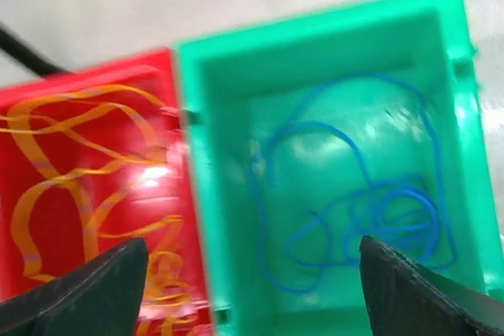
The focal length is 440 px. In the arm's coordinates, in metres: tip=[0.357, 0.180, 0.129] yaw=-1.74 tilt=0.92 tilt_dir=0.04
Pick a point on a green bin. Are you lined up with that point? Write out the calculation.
Green bin: pixel (207, 200)
Where the gripper would land if lowered straight down: (306, 227)
Offset right in the picture ≈ -0.030 m
Offset up in the picture ≈ 0.016 m
Picture right, in the arm's axes = (cos(yaw), sin(yaw)) = (cos(-1.74), sin(-1.74)) = (-0.168, -0.986)
Picture up, in the arm's axes = (-sin(yaw), cos(yaw)) = (0.986, -0.168)
Move = offset right × picture right + offset up × picture up = -0.030 × (-0.168, -0.986) + 0.016 × (0.986, -0.168) = (0.021, 0.027) m
Goal = tip + move = (0.357, 0.180) + (0.021, 0.027) = (0.378, 0.207) m
Distance to move = √(0.021² + 0.027²) = 0.034 m
Lined up (within 0.02 m)? 0.034 ≥ 0.02, so no
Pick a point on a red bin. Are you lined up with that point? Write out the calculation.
Red bin: pixel (91, 72)
Where the gripper would land if lowered straight down: (306, 227)
Offset right in the picture ≈ -0.088 m
Offset up in the picture ≈ 0.077 m
Picture right, in the arm's axes = (cos(yaw), sin(yaw)) = (cos(-1.74), sin(-1.74)) = (-0.168, -0.986)
Picture up, in the arm's axes = (-sin(yaw), cos(yaw)) = (0.986, -0.168)
Move = offset right × picture right + offset up × picture up = -0.088 × (-0.168, -0.986) + 0.077 × (0.986, -0.168) = (0.091, 0.074) m
Goal = tip + move = (0.357, 0.180) + (0.091, 0.074) = (0.448, 0.254) m
Distance to move = √(0.091² + 0.074²) = 0.117 m
Lined up (within 0.02 m)? 0.117 ≥ 0.02, so no
